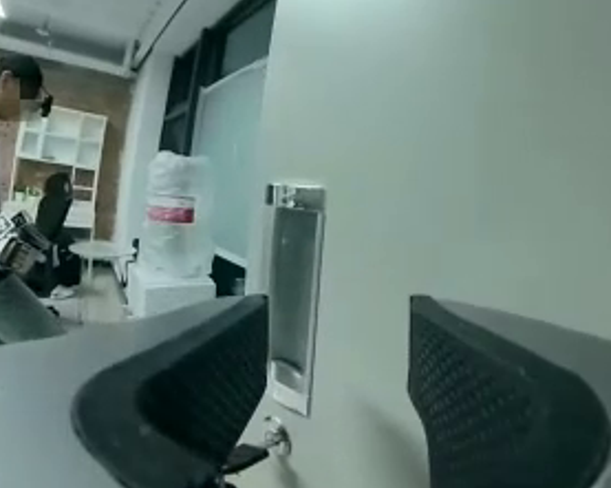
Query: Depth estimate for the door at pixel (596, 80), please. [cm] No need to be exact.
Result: about 7 centimeters
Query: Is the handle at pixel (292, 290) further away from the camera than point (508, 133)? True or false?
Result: true
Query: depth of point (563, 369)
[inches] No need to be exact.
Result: about 2 inches
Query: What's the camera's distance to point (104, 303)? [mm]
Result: about 3026 millimeters
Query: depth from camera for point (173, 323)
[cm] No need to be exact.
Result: about 8 centimeters
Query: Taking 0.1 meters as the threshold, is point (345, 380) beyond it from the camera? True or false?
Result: true
